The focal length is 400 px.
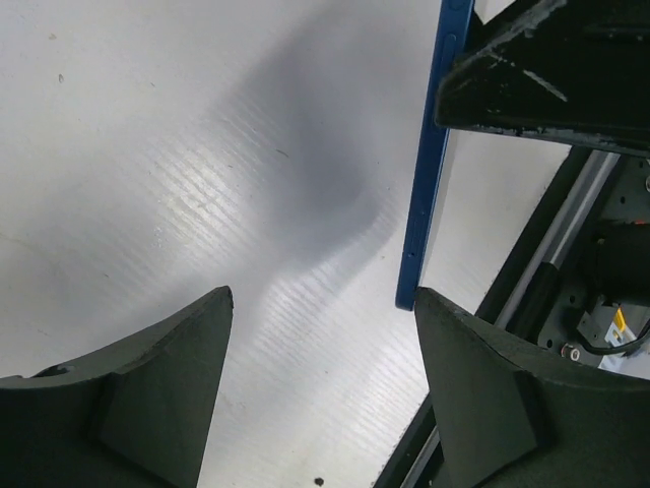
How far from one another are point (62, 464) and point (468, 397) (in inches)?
3.22

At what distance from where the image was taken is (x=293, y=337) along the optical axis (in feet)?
0.709

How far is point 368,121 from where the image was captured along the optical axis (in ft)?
0.762

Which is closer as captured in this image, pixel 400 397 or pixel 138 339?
pixel 138 339

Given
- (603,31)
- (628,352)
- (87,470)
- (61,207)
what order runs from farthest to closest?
(628,352) → (61,207) → (603,31) → (87,470)

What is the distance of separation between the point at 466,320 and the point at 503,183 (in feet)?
0.679

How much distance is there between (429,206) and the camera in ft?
0.439

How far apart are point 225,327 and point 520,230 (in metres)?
0.237

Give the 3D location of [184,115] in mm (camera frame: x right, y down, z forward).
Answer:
(-68, -64, 188)

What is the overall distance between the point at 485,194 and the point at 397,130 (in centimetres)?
8.3

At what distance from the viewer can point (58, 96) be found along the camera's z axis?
16.6 cm

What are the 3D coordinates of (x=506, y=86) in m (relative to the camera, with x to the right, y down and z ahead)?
(0.045, -0.041, 0.099)

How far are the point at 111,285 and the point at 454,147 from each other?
0.708 ft

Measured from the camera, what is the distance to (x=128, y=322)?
18.1 cm

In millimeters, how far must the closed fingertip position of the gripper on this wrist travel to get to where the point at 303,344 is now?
78

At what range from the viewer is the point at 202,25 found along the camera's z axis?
190mm

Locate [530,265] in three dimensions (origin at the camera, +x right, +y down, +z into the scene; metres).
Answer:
(0.154, 0.012, 0.299)

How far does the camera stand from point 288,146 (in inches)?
8.33

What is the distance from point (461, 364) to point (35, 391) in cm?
8.7

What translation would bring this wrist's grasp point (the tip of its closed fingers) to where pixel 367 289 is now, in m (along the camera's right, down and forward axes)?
(0.025, 0.006, 0.086)

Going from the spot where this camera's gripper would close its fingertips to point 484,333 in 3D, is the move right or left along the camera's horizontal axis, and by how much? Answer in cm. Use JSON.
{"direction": "right", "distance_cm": 4.0}

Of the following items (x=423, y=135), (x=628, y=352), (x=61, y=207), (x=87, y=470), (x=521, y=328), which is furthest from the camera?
(x=628, y=352)

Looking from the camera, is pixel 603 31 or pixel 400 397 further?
pixel 400 397

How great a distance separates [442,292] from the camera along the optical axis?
262mm

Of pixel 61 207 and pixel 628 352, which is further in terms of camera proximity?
pixel 628 352

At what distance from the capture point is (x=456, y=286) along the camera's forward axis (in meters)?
0.267

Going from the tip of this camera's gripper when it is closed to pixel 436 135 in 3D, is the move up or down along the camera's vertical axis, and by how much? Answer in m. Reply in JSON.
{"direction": "up", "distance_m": 0.052}
